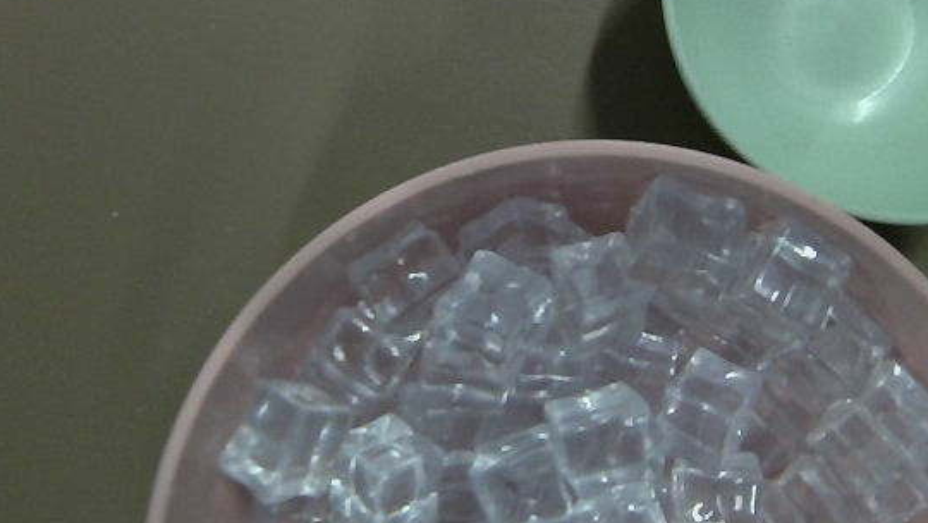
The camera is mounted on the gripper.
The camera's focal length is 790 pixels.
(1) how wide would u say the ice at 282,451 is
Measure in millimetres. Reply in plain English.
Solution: Width-wise, the ice at 282,451 comes in at 26 millimetres.
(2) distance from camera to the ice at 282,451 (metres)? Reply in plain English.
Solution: Looking through the camera, the ice at 282,451 is about 0.204 metres away.
